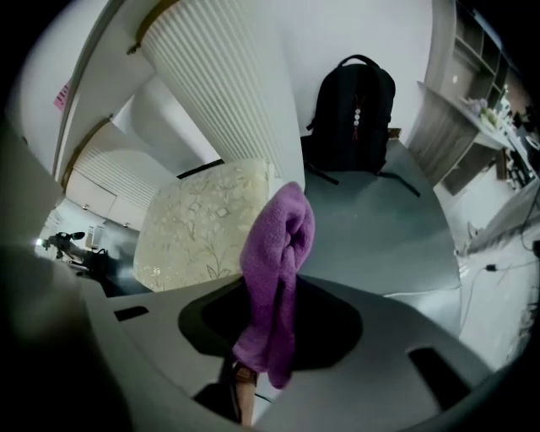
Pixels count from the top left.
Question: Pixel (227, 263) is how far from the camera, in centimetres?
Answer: Estimated at 14.3 cm.

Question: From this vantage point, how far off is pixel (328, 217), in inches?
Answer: The camera is 22.2 in from pixel (328, 217).

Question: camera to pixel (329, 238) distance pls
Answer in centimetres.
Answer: Maybe 52.8 cm.

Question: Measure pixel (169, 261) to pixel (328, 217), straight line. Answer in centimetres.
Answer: 58.8 cm or so.

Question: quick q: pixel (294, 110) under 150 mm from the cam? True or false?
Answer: False.

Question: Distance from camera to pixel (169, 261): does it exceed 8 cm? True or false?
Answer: True.

